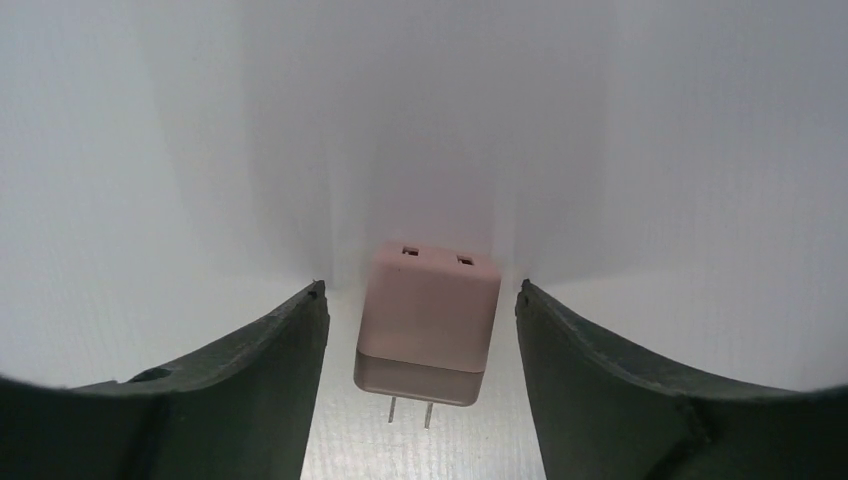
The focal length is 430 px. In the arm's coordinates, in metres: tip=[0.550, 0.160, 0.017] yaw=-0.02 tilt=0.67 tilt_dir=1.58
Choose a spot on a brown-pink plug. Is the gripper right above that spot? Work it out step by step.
Brown-pink plug: pixel (434, 285)
Going straight down, the gripper lands at: (423, 289)
Error right in the picture ≈ 0.004 m
Error up in the picture ≈ 0.008 m
Picture right, in the arm's axes = (cos(yaw), sin(yaw)) = (cos(-0.02), sin(-0.02)) = (1.000, -0.020)
Picture up, in the arm's axes = (-sin(yaw), cos(yaw)) = (0.020, 1.000)
Move = error right * picture right + error up * picture up = 0.004 * (1.000, -0.020) + 0.008 * (0.020, 1.000) = (0.004, 0.008) m
Goal = tip + move = (0.550, 0.160) + (0.004, 0.008) = (0.554, 0.168) m
Length of the move = sqrt(0.004^2 + 0.008^2) = 0.009 m
Lined up (within 0.02 m)? 0.009 < 0.02, so yes
